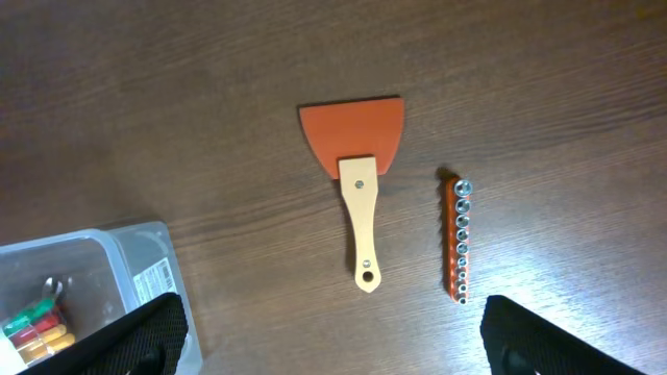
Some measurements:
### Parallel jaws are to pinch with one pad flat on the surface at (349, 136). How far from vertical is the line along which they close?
5°.

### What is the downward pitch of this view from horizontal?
85°.

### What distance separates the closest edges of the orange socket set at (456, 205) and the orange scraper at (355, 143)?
2.0 inches.

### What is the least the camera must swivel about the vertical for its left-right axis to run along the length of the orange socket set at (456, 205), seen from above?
89°.

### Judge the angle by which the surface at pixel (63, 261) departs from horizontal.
0°.

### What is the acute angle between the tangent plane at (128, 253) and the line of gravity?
9°.

